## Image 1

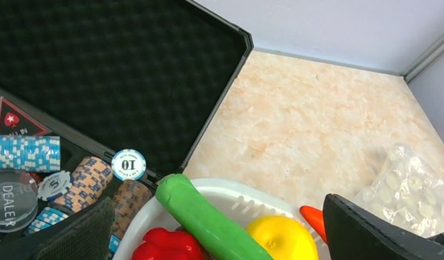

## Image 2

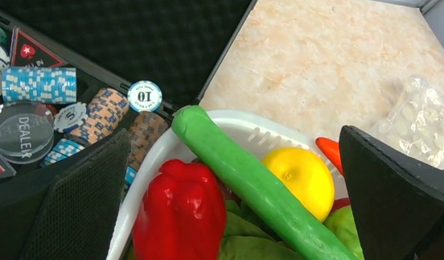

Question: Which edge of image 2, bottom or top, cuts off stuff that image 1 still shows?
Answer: top

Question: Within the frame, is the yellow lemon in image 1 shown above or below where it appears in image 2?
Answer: below

